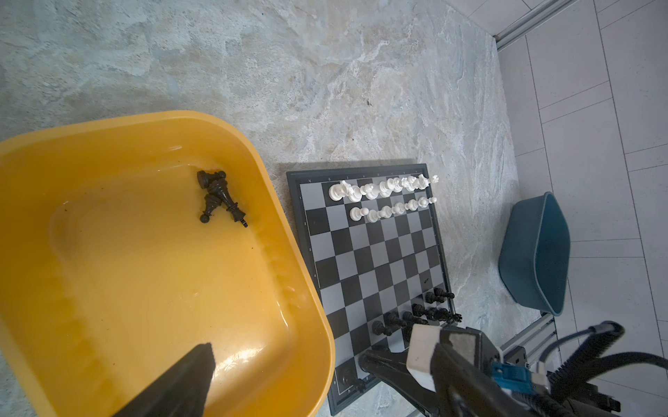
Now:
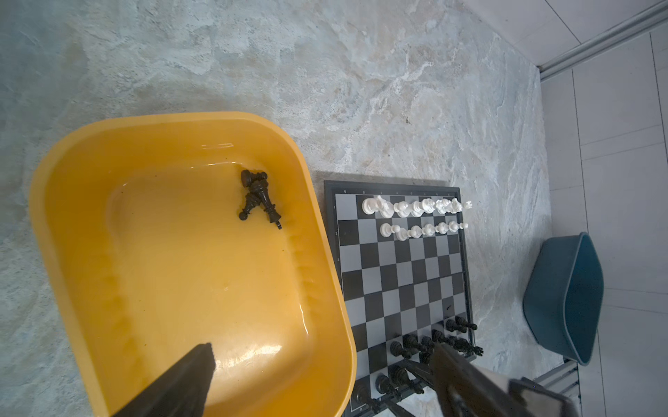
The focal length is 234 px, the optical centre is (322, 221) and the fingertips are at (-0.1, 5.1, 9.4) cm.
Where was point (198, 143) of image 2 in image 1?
[143, 148]
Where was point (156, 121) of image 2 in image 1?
[85, 129]
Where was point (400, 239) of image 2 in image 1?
[371, 221]
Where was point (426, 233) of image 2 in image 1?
[396, 212]
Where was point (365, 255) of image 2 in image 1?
[337, 241]
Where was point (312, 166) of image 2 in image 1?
[274, 159]
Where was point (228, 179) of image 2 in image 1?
[184, 182]
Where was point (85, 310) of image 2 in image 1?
[30, 340]
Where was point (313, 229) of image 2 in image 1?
[277, 223]
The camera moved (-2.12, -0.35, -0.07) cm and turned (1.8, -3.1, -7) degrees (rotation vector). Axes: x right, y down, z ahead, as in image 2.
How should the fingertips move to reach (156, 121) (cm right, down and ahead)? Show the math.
Same point in image 1: (85, 129)
Lens distortion: small
Corrected for the turn = (85, 129) rotated by (-1.8, 3.1, 7) degrees = (124, 116)
Shift in x = 124 − 156 = -32 px
Pixels from centre = 124 − 322 = -198 px
Depth = (focal length × move right − pixels from centre × move ahead) ÷ shift = (234 × (-2.12) − (-198) × (-0.07)) ÷ (-32) = (-496.08 − 13.86) ÷ (-32) = -509.94 ÷ (-32) = 15.9 cm
Right of the camera ≈ -11.3 cm
Down from the camera ≈ -6.4 cm
From the fingertips = (right, down, depth) − fingertips = (-11.3, -6.4, 15.9) − (-0.1, 5.1, 9.4) = (-11.2, -11.5, 6.5) cm
Between the fingers? no
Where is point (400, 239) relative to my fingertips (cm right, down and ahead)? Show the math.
Same point in image 1: (371, 221)
Lens distortion: small
Corrected for the turn = (371, 221) rotated by (-1.8, 3.1, 7) degrees = (384, 235)
Shift in x = 384 − 400 = -16 px
Pixels from centre = 384 − 322 = 62 px
Depth = (focal length × move right − pixels from centre × move ahead) ÷ shift = (234 × (-2.12) − 62 × (-0.07)) ÷ (-16) = (-496.08 − (-4.34)) ÷ (-16) = -491.74 ÷ (-16) = 30.7 cm
Right of the camera ≈ 10.3 cm
Down from the camera ≈ 2.2 cm
From the fingertips = (right, down, depth) − fingertips = (10.3, 2.2, 30.7) − (-0.1, 5.1, 9.4) = (10.4, -2.9, 21.3) cm
Between the fingers? no
